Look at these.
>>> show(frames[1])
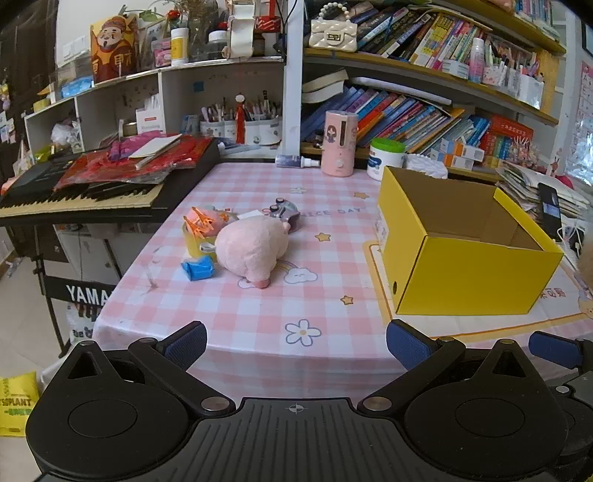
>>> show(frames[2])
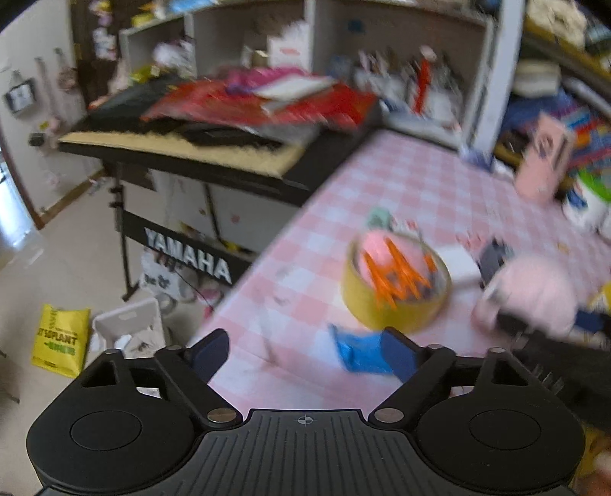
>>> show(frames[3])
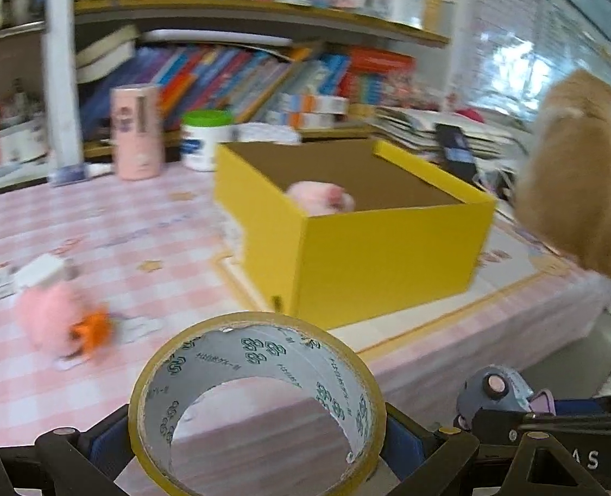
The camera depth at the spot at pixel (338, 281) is 336 millimeters.
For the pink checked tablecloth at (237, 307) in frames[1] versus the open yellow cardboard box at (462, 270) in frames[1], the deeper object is the pink checked tablecloth.
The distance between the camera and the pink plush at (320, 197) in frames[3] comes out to 449 millimeters.
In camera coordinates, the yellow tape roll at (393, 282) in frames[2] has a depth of 184 millimeters.
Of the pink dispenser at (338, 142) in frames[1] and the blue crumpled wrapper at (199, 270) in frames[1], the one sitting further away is the pink dispenser.
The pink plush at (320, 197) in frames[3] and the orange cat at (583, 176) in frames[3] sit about 464 millimeters from each other.
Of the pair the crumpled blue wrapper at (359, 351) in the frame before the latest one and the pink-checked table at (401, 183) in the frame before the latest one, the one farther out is the pink-checked table.
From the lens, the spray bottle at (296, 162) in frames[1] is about 697 millimeters away.
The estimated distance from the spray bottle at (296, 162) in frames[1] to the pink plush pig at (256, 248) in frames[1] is 447 millimeters.
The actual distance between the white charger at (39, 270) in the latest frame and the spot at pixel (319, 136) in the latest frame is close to 690 millimeters.
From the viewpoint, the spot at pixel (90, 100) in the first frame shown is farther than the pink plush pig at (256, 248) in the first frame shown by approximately 378 millimeters.
